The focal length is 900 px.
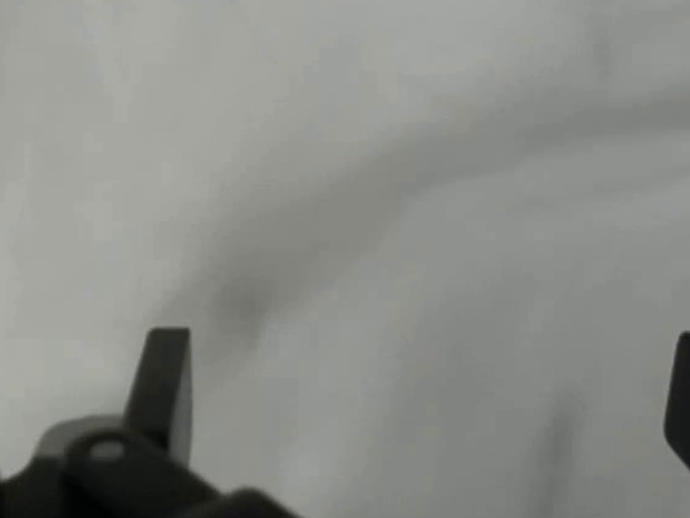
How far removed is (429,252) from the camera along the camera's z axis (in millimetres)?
222

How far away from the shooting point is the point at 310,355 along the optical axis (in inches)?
8.69

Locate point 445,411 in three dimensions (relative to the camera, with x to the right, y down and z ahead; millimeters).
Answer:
(25, 38, 228)

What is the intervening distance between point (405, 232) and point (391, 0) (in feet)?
0.182

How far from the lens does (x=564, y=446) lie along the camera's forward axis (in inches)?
9.23

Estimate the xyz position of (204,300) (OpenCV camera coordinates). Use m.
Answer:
(-0.034, 0.010, 0.215)

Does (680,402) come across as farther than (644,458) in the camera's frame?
No

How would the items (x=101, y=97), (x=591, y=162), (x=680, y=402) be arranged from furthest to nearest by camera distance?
1. (x=591, y=162)
2. (x=101, y=97)
3. (x=680, y=402)

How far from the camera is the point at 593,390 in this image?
23.4 centimetres

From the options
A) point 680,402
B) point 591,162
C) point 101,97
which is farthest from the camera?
point 591,162

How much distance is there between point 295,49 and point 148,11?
0.035 m

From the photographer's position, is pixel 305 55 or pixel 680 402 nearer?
pixel 680 402

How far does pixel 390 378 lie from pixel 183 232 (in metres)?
0.062

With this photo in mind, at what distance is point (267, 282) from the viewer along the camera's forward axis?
21.7 cm

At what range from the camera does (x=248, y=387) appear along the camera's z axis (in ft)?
0.719

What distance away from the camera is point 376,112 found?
0.216 meters

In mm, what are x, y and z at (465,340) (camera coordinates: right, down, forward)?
(29, 20, 227)

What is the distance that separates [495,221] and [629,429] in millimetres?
64

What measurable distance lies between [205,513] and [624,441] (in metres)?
0.166

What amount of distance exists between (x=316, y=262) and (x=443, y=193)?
3.5 centimetres

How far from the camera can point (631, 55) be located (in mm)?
225

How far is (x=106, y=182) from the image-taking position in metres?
0.208

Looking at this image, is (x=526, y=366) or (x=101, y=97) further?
(x=526, y=366)
